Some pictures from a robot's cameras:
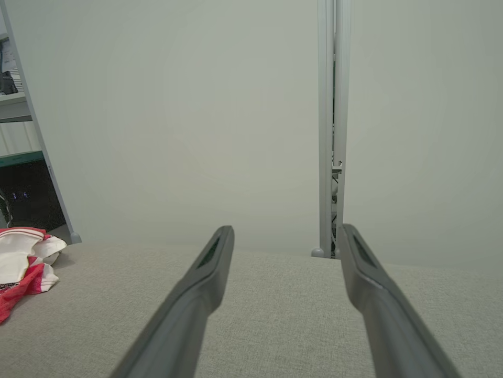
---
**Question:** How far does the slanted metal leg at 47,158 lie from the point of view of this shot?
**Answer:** 98.0 cm

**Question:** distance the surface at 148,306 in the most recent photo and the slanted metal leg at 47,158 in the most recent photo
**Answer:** 88.2 cm

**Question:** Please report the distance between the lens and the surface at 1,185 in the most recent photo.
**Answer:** 148.4 cm

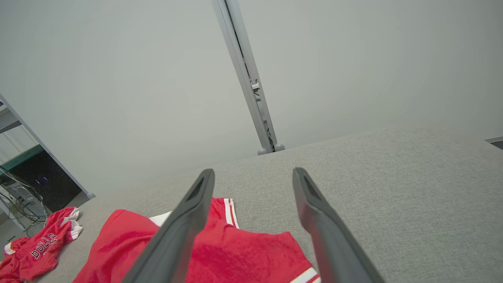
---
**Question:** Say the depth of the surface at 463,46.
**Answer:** 53.8 cm

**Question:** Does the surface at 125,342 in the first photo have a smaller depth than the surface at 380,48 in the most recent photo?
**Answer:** yes

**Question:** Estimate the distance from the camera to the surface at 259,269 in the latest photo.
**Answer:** 20.8 cm

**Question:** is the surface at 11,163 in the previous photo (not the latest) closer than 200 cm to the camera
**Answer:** yes

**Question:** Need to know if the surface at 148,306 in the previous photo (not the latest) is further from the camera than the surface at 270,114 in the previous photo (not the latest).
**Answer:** no

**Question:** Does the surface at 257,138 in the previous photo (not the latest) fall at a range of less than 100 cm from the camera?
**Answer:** yes

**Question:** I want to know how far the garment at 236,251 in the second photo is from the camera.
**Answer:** 21.8 cm

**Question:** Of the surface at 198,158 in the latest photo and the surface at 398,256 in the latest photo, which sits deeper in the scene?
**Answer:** the surface at 198,158 in the latest photo

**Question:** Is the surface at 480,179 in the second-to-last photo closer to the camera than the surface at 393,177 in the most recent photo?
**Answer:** no

